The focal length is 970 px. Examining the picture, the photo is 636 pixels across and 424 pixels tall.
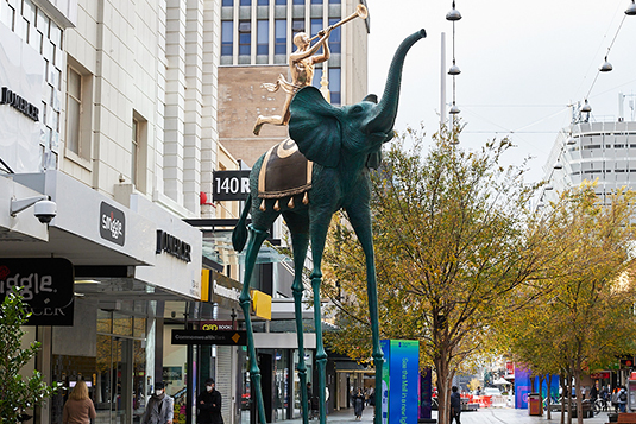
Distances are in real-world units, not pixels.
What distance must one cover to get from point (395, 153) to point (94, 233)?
29.9 feet

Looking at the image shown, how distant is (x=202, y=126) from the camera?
27743mm

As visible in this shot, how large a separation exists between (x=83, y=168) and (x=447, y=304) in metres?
7.37

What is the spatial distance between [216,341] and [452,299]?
20.9 ft

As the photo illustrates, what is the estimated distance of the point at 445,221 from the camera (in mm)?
18506

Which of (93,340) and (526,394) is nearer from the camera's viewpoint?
(93,340)

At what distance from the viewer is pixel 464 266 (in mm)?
18663

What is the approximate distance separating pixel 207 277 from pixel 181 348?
10746 millimetres

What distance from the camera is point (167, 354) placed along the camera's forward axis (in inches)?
1143

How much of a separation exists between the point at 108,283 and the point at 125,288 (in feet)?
2.08

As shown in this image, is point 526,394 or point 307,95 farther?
point 526,394

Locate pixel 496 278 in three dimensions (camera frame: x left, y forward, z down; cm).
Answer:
(-344, 1870, 129)

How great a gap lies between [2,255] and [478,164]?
993 centimetres

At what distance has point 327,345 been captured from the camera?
25498mm

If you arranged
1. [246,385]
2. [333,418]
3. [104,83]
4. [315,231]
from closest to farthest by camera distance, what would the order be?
[315,231]
[104,83]
[246,385]
[333,418]

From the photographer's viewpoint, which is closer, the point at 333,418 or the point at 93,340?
the point at 93,340

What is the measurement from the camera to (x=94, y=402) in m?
20.1

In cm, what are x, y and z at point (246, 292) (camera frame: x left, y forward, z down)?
(81, 1101, 92)

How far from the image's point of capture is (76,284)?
53.3 ft

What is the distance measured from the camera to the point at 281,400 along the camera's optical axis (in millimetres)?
44061

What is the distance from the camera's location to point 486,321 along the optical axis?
792 inches

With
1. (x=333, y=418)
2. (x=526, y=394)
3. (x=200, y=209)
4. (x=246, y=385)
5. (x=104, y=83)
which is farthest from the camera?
(x=526, y=394)

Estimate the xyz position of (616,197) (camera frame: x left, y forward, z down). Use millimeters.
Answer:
(-11109, 36096, -530)
